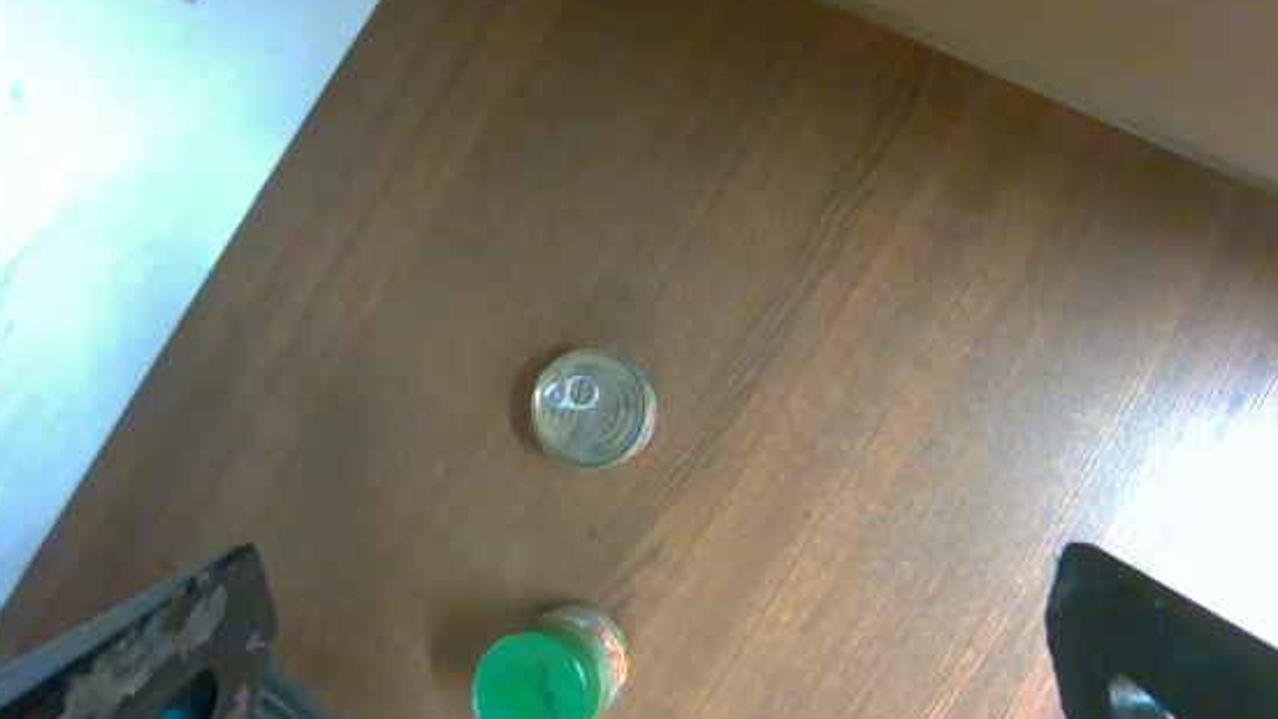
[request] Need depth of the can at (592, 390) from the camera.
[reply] 47.6cm
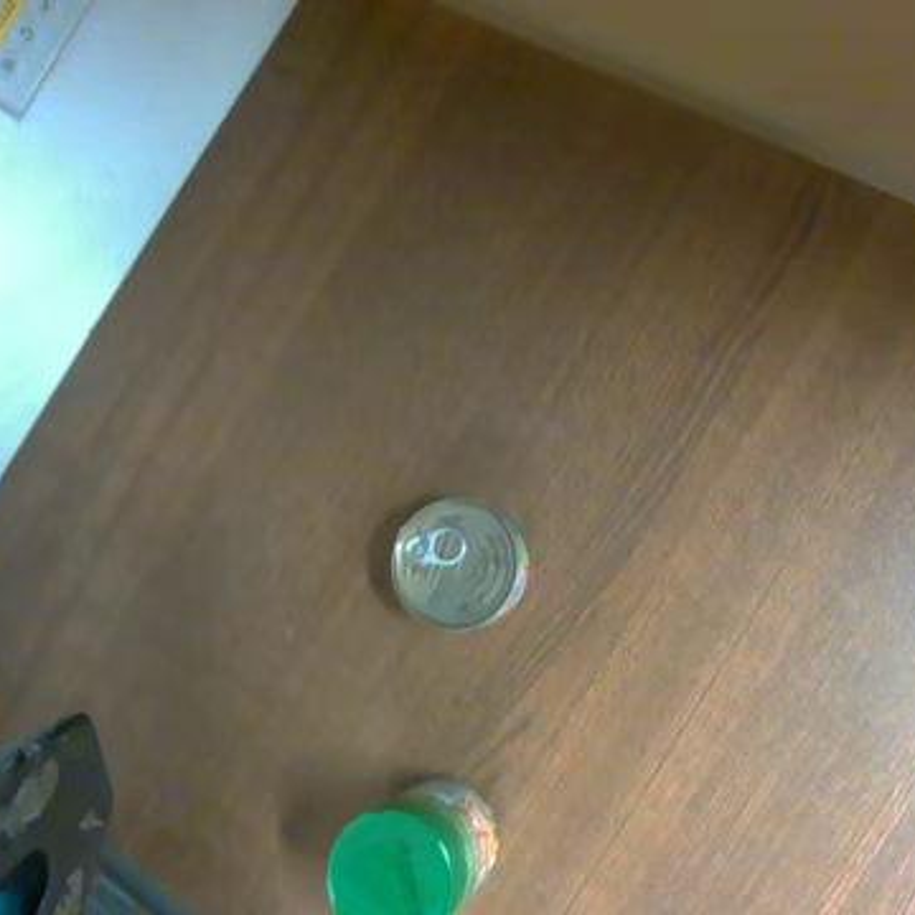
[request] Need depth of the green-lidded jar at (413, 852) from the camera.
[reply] 39.9cm
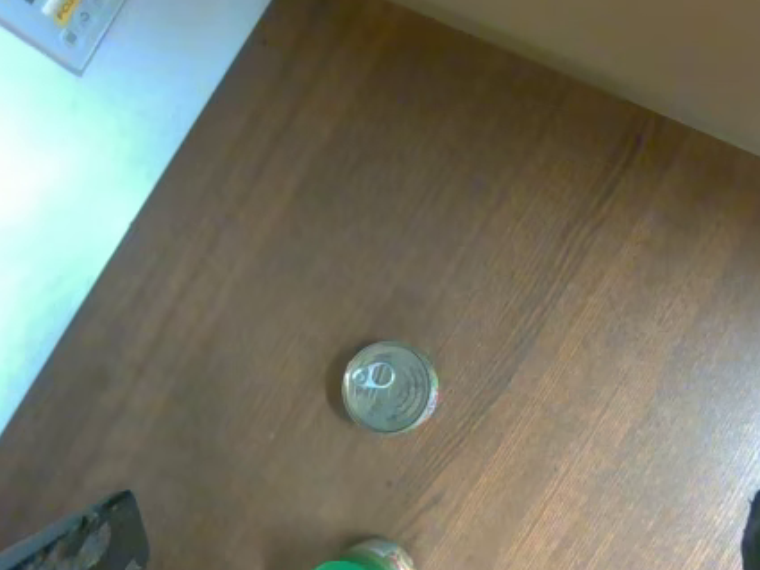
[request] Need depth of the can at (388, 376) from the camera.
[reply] 47.6cm
